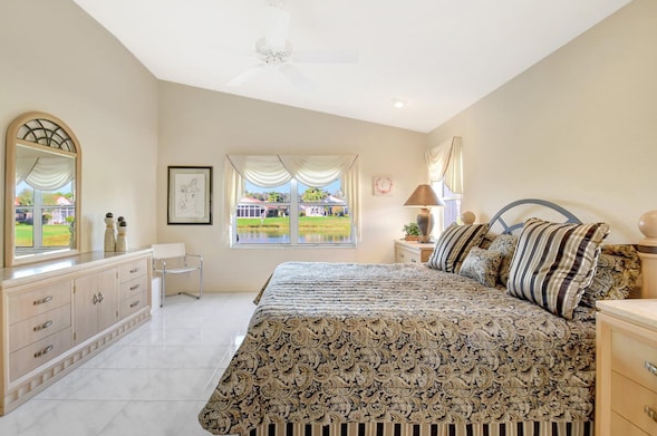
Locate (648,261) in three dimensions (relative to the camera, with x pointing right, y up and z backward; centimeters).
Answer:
(158, -21, -163)

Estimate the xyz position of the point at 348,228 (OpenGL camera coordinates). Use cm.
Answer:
(30, -15, -481)

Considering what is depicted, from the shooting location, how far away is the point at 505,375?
150 cm

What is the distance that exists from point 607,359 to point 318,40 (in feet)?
9.47

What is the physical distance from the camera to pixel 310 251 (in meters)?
4.71

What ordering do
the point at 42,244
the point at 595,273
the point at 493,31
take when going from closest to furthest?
the point at 595,273 < the point at 493,31 < the point at 42,244

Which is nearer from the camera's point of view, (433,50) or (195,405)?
(195,405)

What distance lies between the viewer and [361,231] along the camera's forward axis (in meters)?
4.72

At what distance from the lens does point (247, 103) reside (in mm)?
4556

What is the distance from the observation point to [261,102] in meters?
4.56

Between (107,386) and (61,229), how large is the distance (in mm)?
1565

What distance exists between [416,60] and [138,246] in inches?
154

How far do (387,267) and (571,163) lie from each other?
1601 millimetres

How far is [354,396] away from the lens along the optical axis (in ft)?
4.84

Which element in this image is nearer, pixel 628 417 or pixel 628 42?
pixel 628 417

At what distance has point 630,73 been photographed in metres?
1.85

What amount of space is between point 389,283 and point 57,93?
11.0 feet

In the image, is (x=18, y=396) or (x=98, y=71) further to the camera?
(x=98, y=71)

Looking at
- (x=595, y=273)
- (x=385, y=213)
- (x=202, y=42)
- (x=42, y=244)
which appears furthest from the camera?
(x=385, y=213)

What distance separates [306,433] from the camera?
152 cm

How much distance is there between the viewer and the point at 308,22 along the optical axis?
253cm

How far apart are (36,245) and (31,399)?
1.21 meters

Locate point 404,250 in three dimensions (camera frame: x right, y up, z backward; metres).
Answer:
(0.99, -0.42, -4.21)
